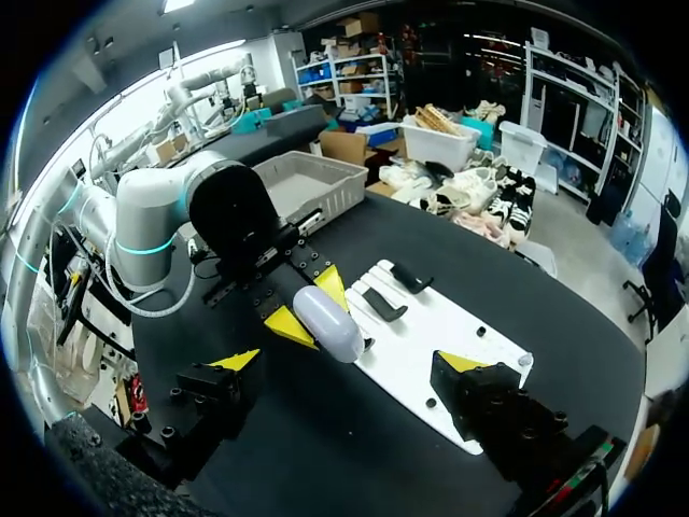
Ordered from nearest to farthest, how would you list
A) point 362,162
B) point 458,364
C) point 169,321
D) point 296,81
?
point 458,364, point 169,321, point 362,162, point 296,81

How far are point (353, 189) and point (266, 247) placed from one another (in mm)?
345

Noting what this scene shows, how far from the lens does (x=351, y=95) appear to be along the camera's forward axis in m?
2.883

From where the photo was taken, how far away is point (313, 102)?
130.79 inches

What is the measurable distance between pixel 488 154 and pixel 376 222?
3.427 ft

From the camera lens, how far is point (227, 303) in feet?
1.240

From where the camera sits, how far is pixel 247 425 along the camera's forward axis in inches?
9.24

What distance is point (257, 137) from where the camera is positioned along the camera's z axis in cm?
131.8

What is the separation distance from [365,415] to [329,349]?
17.7 centimetres

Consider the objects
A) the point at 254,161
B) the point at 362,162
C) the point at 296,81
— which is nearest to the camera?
the point at 254,161

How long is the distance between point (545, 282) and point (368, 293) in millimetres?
338

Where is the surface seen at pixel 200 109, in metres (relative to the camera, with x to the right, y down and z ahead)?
(-2.506, -2.723, 2.483)

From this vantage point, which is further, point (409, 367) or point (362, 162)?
point (362, 162)

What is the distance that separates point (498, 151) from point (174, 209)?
153.7 cm

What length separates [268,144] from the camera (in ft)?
3.658

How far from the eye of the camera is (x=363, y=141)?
137.5cm

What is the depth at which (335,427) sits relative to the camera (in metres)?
0.230

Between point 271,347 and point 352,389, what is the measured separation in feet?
0.445

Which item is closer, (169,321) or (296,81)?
(169,321)

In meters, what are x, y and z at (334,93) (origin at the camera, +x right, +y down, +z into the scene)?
(-0.275, -3.247, 3.227)

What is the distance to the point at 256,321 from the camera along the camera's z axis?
345 millimetres

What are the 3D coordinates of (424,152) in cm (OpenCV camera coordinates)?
(41.7, -65.4, 108.9)
